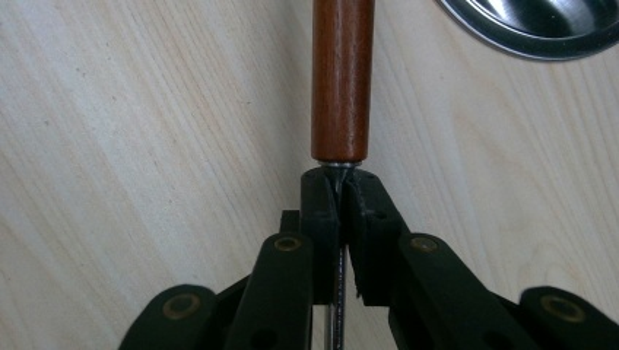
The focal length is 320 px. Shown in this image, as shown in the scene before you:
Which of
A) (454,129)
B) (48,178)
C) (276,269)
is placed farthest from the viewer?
(454,129)

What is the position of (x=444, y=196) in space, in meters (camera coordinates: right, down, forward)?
(0.059, 0.009, 0.138)

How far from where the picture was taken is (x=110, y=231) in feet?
0.382

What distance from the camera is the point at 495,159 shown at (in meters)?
0.141

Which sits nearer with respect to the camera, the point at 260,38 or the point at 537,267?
the point at 260,38

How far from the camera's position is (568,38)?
0.139 metres

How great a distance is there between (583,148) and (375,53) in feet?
0.361

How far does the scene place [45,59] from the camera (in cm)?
10.9

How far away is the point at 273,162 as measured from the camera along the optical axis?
0.125 meters

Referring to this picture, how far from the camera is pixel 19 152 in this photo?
110mm

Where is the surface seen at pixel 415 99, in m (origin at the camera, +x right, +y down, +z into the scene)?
(0.044, -0.031, 0.132)

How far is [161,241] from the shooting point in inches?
4.72

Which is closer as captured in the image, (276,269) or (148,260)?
(276,269)

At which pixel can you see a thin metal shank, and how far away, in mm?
[332, 286], 77 mm

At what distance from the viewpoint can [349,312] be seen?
0.422 feet

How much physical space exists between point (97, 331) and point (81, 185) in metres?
0.055

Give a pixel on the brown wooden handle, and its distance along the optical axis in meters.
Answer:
(340, 80), 0.082 meters

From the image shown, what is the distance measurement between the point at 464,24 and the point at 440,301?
4.80 inches

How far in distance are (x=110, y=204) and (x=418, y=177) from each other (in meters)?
0.122
